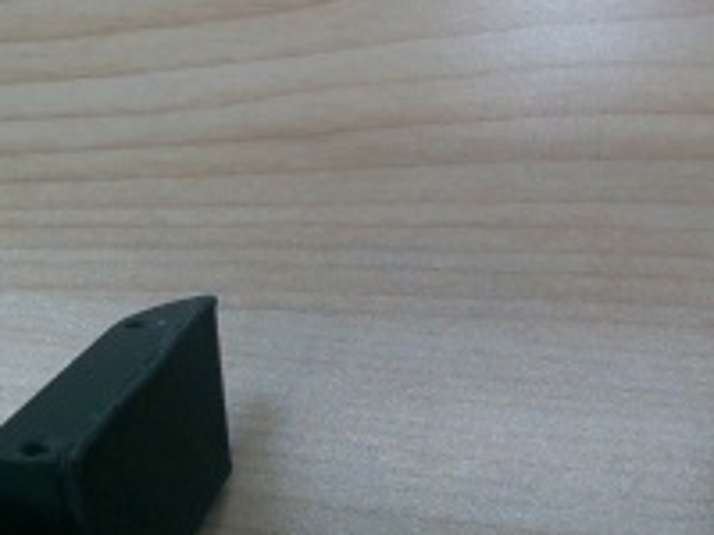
Looking through the camera, the spot at (637,337) is about 4.3 inches away.
The spot at (91,158) appears at a camera distance of 5.4 inches.
The segment joining the spot at (597,169) and the spot at (680,44) has a length of 1.3 inches.
The z-distance from the camera to the spot at (680,44) is 5.4 inches.
